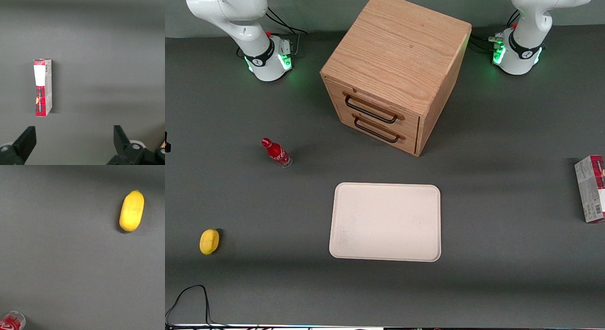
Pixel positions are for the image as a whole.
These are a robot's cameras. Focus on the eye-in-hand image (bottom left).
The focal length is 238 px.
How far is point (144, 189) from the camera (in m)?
0.546
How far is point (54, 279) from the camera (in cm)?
57.4
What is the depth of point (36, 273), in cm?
57.2
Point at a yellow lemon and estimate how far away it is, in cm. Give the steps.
Position in the image: (132, 210)
Endpoints: (126, 231), (138, 190)
Span in pixels = sqrt((138 - 126)^2 + (231 - 190)^2) = 43 px
Actual span: about 9.3 cm
Depth = focal length * actual span / span in pixels = 238 * 9.3 / 43 = 51.5 cm
